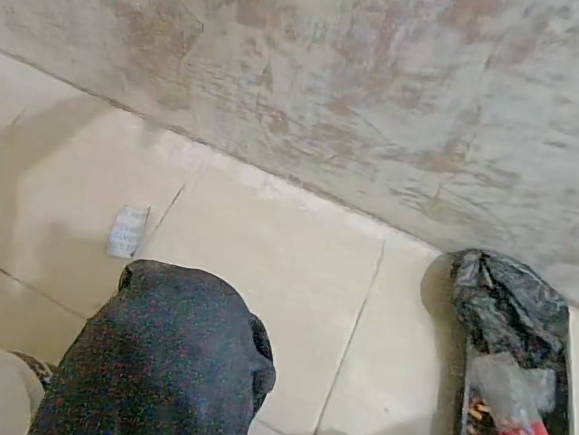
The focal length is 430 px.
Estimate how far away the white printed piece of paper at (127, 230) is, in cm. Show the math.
Edges: (135, 207), (120, 259)
Real size ~ 10.0 cm
Apparent size = sqrt((135 - 120)**2 + (259 - 207)**2) = 54 px
Depth = focal length * real size / apparent size = 430 * 10.0 / 54 = 79.6 cm
